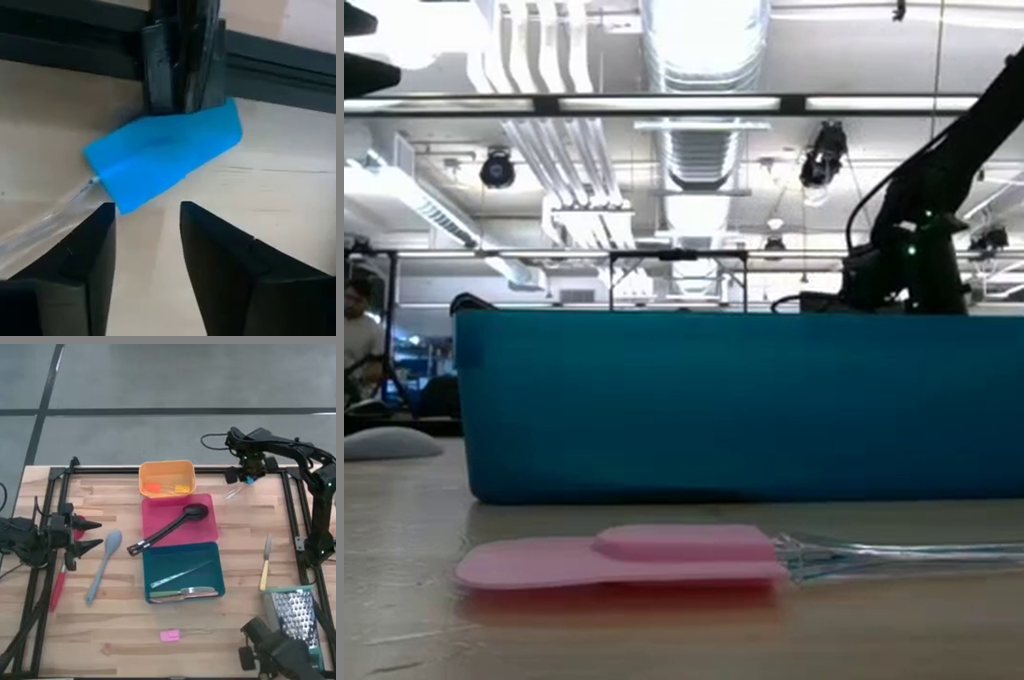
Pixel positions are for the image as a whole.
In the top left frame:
[request] Say the move that gets the fingers lined up with the black frame post @ (187, 56). Give it in mm. A rough figure will do. Answer in a sentence.
[reply] Move 7 millimeters to the right and 55 millimeters up to align with the black frame post @ (187, 56).
[request] So how far away from us is the black frame post @ (187, 56) in this picture in mm? A rough figure will do. Answer in a sentence.
[reply] That's 84 millimeters.
